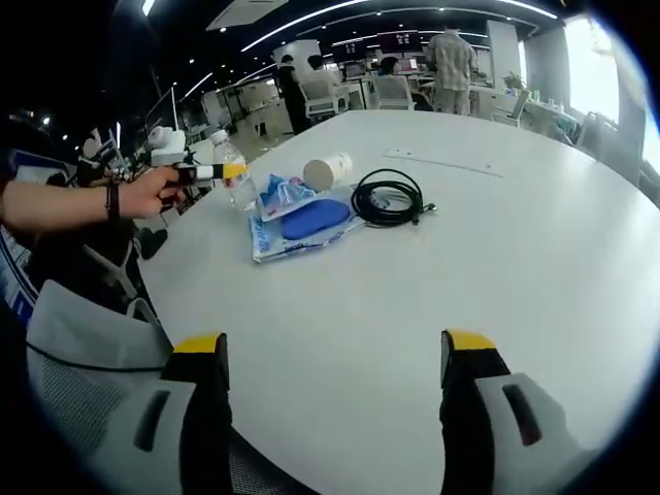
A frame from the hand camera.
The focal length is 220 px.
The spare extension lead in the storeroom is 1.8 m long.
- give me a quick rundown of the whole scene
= A big white table in an open-plan office, with a clear bottle, plastic packets, a white cylinder on its side, a black cable and a thin white strip on it. A hand reaches in from the left holding a yellow-tipped device, and the gripper's jaws are at the bottom. People and desks are in the background.
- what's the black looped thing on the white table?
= a coiled cable
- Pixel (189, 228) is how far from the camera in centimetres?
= 44.7
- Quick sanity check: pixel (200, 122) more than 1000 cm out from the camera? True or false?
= False.
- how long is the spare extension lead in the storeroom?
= The spare extension lead is 1.8 m long.
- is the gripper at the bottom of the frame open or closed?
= It's open, with its two yellow-tipped jaws wide apart.
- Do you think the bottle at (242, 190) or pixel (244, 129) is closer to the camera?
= bottle at (242, 190)
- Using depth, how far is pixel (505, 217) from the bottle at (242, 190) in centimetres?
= 47.7
